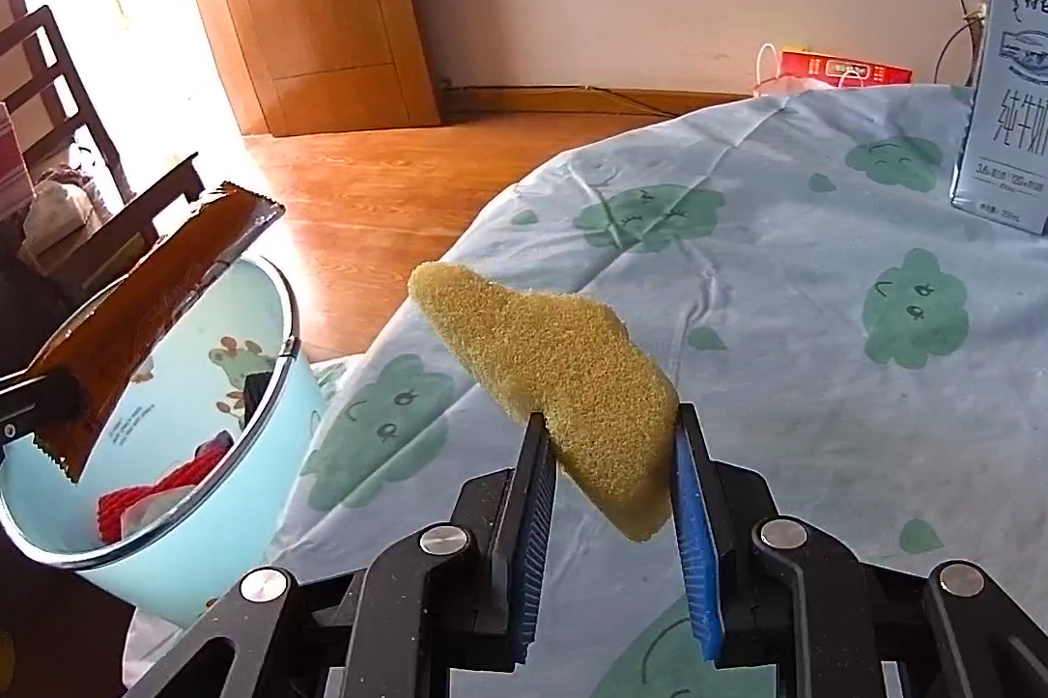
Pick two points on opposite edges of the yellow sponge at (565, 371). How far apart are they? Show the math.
Physical size ≈ 3.1 cm
Edge pixels: (516, 419), (619, 320)
Size in the image = √((619 − 516)² + (419 − 320)²) = 143 px
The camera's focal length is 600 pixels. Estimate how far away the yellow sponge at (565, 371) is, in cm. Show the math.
Distance from the camera = focal length × physical size ÷ size in the image = 600 × 3.1 ÷ 143 = 13.0 cm
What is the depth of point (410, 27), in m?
1.615
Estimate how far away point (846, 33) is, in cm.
142.1
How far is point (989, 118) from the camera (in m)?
0.230
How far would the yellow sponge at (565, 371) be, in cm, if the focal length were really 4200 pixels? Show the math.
Distance from the camera = focal length × physical size ÷ size in the image = 4200 × 3.1 ÷ 143 = 91.0 cm
